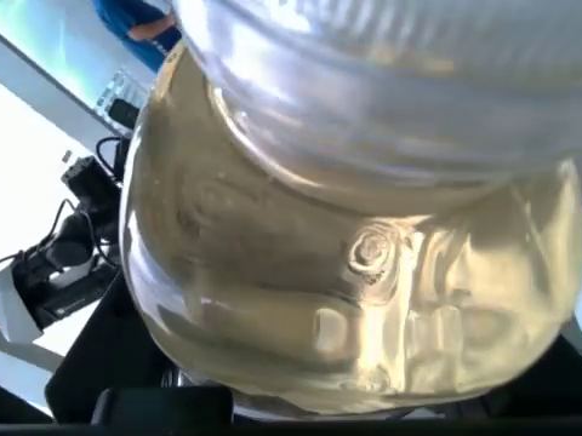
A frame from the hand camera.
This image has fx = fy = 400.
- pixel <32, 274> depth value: 620 mm
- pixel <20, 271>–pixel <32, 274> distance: 18 mm
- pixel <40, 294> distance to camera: 617 mm
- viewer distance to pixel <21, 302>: 607 mm
